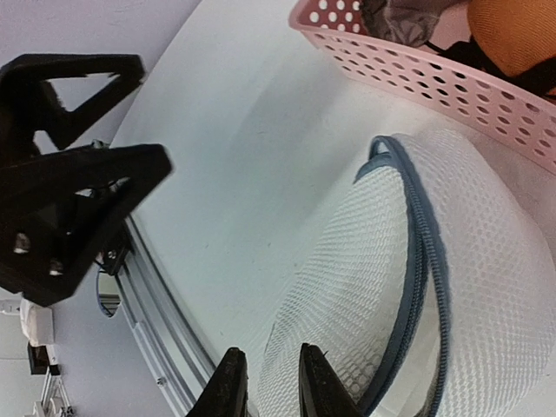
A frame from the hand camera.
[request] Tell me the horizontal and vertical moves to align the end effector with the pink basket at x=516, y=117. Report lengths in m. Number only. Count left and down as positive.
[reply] (-0.135, -0.080)
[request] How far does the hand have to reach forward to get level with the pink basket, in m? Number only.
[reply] 0.069
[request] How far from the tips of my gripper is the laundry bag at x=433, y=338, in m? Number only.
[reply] 0.139
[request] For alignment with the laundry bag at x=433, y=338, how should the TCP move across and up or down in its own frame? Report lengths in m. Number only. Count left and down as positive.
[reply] (-0.110, 0.067)
